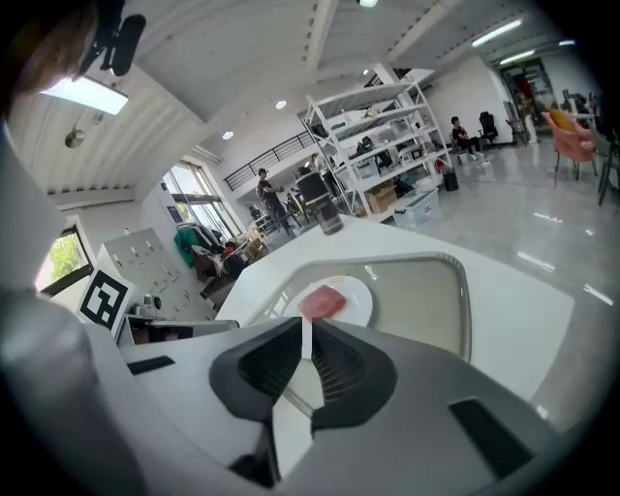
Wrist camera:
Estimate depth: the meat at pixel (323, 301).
21.2 cm
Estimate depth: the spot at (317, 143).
200.3 cm
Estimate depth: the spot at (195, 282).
246.1 cm
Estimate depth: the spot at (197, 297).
194.0 cm
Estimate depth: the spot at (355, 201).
215.4 cm
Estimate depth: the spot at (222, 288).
256.6 cm
